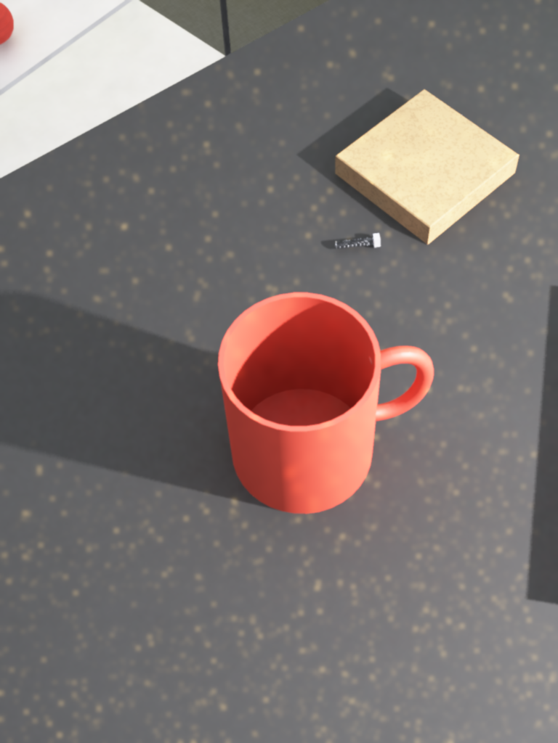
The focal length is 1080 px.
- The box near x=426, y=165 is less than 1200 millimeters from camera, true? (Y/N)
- Y
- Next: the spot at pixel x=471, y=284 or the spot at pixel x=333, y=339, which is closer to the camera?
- The spot at pixel x=333, y=339
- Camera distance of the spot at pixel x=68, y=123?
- Roughly 1732 millimeters
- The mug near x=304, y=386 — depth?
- Roughly 703 millimeters
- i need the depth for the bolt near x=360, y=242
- Roughly 763 millimeters
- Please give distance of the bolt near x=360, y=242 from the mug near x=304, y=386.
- Roughly 124 millimeters
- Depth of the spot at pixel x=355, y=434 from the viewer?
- Roughly 601 millimeters
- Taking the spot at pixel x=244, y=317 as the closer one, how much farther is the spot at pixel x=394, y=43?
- Roughly 263 millimeters
